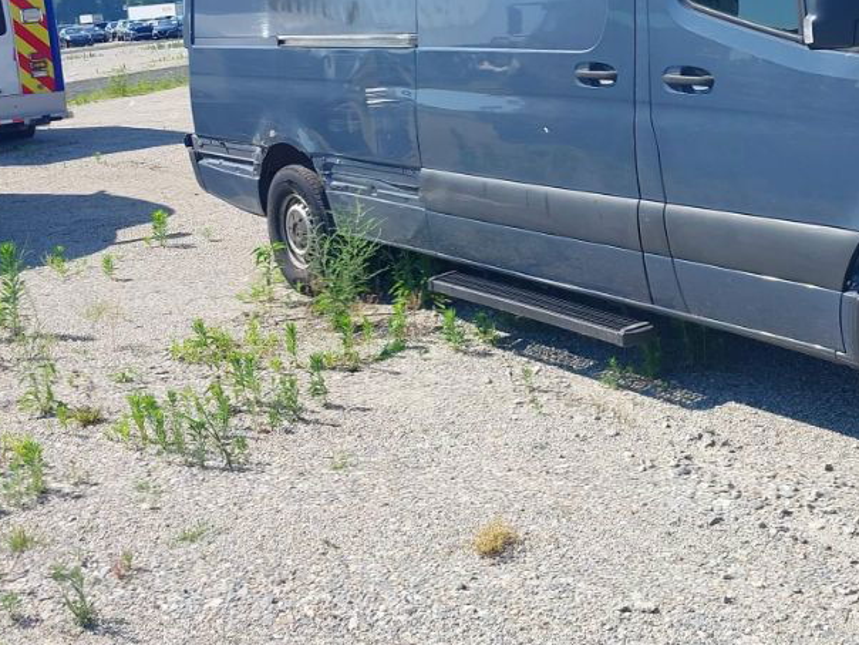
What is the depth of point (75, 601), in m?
3.994
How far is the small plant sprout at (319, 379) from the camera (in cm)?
589.1
